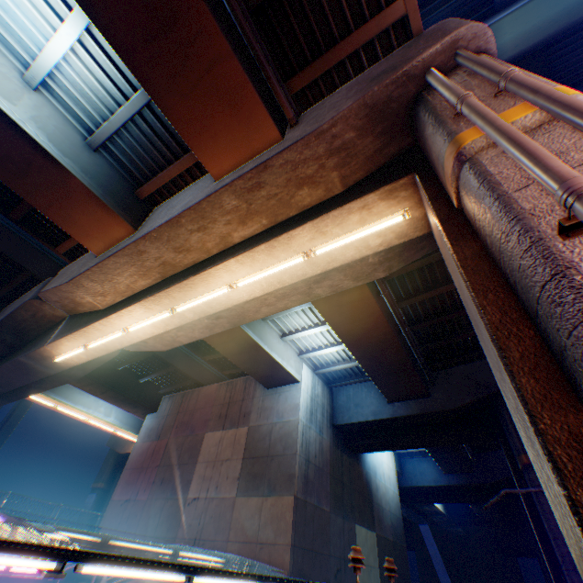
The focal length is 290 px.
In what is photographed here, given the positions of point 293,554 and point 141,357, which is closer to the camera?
point 293,554

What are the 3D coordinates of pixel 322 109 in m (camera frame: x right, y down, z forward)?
(0.71, -4.14, 6.70)

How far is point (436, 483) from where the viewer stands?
23478mm

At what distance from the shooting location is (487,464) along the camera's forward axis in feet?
74.2

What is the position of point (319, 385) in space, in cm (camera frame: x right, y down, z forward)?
(162, 533, 1673)

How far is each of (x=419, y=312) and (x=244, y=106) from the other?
10687 mm

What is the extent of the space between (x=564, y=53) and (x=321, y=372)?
25211 mm

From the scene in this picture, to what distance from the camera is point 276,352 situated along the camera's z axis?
13955 mm

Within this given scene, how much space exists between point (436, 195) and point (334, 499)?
14.9m

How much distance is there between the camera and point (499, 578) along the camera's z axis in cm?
3967

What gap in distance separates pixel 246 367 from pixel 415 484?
65.1ft

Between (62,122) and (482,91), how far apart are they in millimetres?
10081

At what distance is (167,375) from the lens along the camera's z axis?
64.3ft

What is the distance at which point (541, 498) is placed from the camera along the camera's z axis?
11088mm

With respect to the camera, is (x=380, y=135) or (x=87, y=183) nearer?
(x=380, y=135)

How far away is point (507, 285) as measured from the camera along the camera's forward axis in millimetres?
3250

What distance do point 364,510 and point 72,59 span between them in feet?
74.4

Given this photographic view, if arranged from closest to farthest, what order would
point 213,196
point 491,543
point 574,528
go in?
1. point 574,528
2. point 213,196
3. point 491,543

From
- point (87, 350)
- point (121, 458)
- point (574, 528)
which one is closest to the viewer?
point (574, 528)

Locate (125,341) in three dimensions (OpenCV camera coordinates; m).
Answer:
(-6.22, 1.85, 10.98)

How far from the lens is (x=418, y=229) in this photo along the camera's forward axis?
21.6 ft

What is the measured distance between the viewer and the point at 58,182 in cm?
816

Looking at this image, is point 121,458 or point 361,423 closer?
point 361,423
